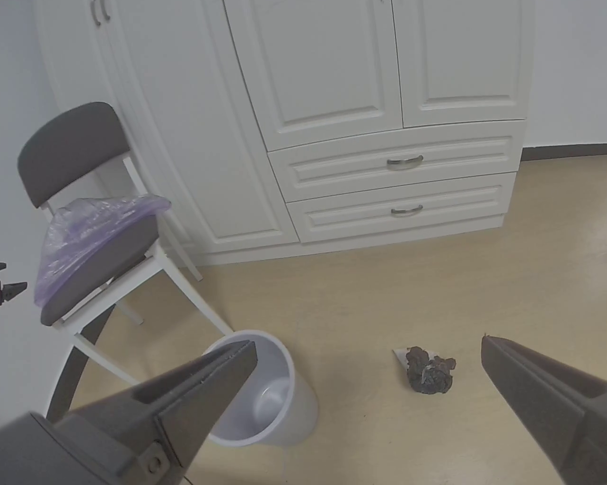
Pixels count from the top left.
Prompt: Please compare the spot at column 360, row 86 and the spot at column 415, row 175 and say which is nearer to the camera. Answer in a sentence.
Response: The spot at column 360, row 86 sits closer.

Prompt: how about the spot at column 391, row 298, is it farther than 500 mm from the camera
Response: yes

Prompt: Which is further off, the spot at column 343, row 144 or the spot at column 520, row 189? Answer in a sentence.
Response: The spot at column 520, row 189 sits farther back.

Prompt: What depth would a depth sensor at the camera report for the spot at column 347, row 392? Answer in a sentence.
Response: That's 570 mm.

